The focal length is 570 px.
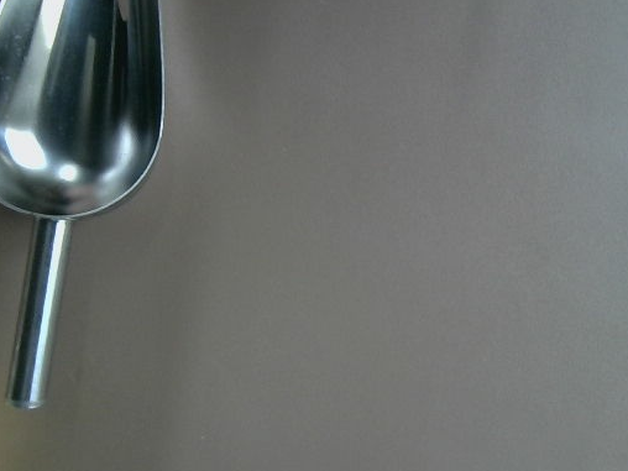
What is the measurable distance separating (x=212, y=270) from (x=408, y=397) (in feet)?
0.471

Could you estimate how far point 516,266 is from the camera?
0.343m

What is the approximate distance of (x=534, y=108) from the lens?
13.08 inches

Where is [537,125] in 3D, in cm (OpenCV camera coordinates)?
(13.1, -6.5, 33.3)

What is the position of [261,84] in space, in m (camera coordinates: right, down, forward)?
(-0.030, -0.086, 0.328)

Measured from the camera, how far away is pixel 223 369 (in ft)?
1.137

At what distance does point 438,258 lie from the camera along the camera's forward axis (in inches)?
13.45

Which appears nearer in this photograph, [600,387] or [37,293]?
[37,293]

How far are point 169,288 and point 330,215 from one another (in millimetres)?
104

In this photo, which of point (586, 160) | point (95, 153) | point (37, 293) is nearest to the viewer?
point (37, 293)

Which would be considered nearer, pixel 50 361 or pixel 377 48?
pixel 50 361

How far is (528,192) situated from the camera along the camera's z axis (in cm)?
33.8

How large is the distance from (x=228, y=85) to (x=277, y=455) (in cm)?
22.5

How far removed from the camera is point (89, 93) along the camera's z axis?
308 millimetres

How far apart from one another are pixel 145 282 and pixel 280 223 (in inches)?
3.41

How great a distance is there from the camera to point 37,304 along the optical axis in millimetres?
288

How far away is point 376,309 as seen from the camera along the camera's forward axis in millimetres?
344

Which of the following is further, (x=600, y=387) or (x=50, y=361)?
(x=600, y=387)

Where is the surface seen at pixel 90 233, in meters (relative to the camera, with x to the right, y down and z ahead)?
(-0.129, -0.001, 0.335)

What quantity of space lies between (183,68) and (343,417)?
0.746ft

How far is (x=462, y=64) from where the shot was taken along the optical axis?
329 mm

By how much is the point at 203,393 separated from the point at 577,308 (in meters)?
0.235

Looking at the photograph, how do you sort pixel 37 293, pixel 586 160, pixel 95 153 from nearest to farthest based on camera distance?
1. pixel 37 293
2. pixel 95 153
3. pixel 586 160
